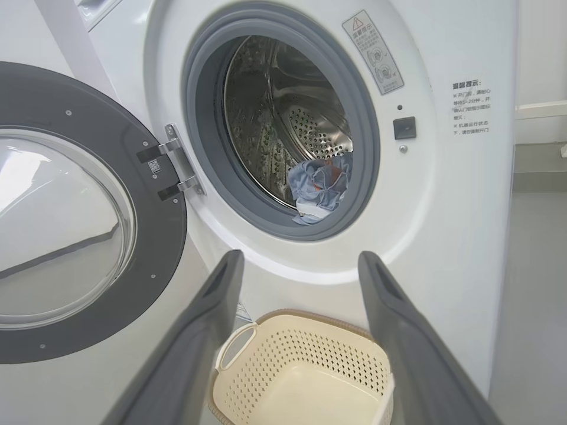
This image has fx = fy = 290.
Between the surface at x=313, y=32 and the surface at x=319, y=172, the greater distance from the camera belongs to the surface at x=319, y=172.
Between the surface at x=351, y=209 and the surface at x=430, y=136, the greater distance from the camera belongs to the surface at x=351, y=209.
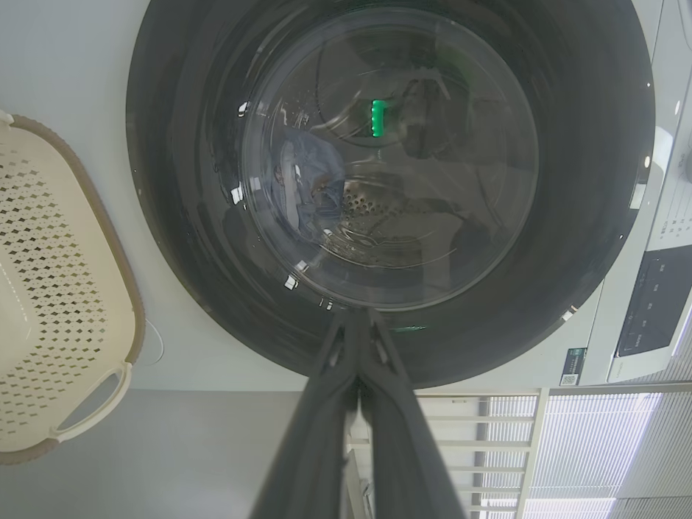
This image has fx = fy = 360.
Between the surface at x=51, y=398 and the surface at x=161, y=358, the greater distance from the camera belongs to the surface at x=161, y=358.
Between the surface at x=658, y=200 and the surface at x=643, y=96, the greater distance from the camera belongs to the surface at x=658, y=200.
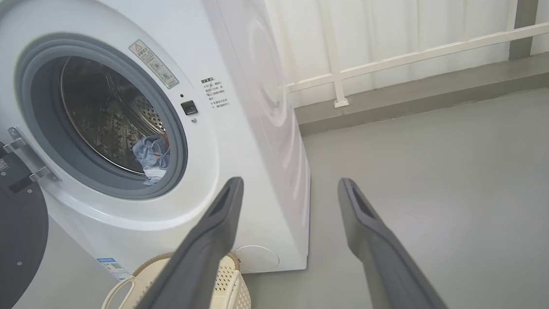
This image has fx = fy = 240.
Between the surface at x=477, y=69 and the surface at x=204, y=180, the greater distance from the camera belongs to the surface at x=477, y=69.
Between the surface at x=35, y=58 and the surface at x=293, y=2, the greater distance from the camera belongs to the surface at x=293, y=2.
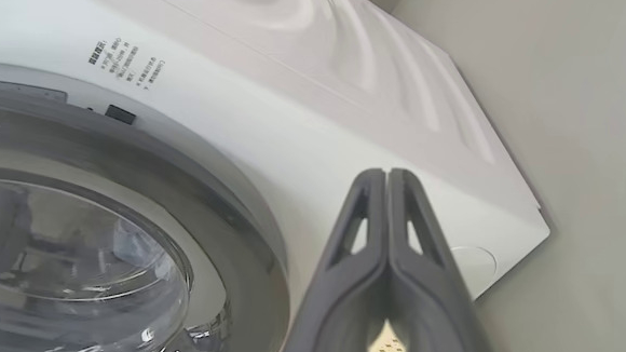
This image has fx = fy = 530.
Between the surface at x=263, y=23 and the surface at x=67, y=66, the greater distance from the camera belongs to the surface at x=263, y=23.
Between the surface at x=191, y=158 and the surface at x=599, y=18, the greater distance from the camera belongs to the surface at x=599, y=18.
